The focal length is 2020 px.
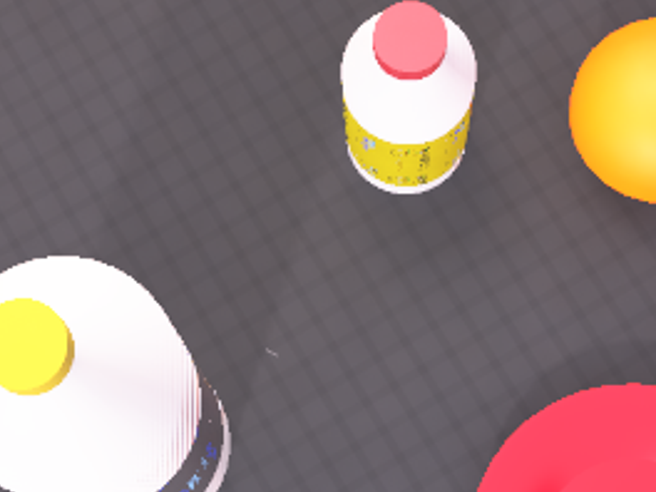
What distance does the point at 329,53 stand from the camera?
3.227 ft

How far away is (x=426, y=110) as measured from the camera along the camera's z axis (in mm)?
849

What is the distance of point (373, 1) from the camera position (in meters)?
0.988

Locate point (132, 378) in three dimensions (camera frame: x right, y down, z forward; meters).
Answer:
(-0.067, 0.046, 0.693)

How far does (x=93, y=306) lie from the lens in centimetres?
69.0

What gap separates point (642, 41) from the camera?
0.907m

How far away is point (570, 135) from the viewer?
0.972 metres

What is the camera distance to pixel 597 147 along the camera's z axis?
2.996ft

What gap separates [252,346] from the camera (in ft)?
3.136

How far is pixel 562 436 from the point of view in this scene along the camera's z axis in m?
0.932
